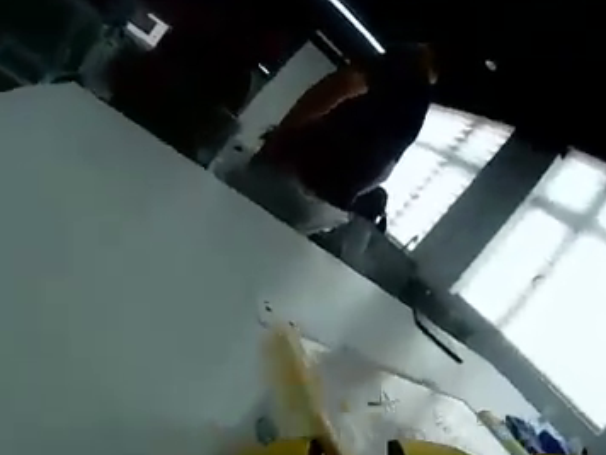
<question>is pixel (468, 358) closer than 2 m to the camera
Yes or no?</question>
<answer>Yes.</answer>
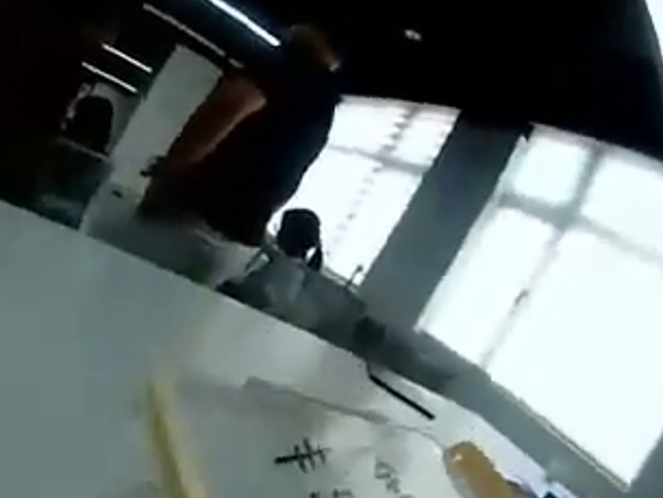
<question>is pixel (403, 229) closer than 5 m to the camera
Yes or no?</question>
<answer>Yes.</answer>
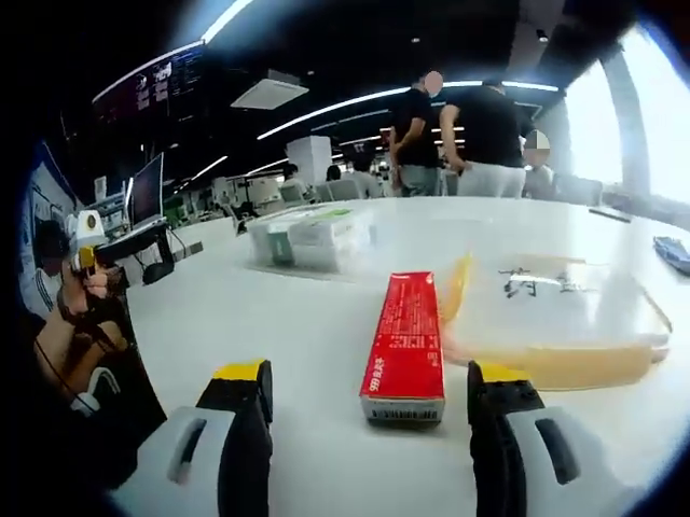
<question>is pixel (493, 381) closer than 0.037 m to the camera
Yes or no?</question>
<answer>No.</answer>
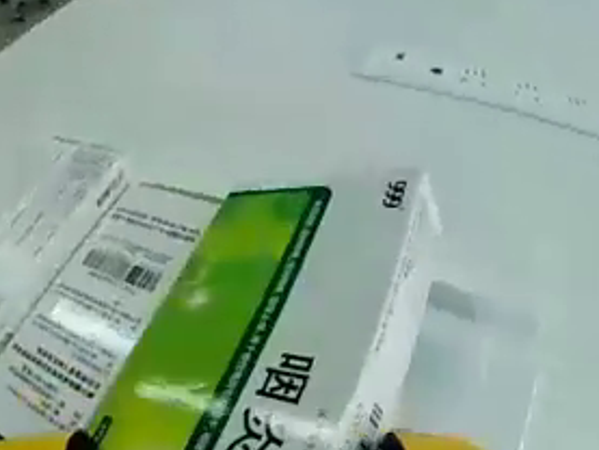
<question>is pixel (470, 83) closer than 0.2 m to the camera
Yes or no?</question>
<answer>No.</answer>
